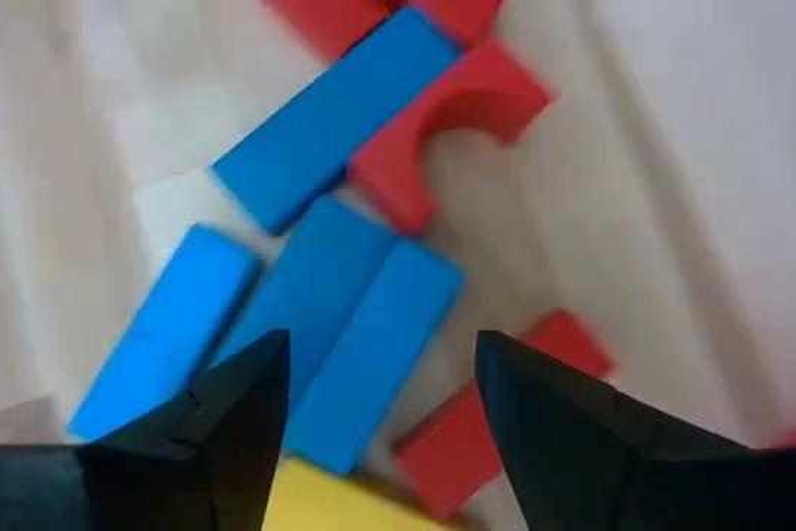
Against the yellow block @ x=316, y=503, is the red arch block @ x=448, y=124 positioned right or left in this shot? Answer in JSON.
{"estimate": "right"}

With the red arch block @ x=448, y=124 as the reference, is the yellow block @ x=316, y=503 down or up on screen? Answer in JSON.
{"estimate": "down"}

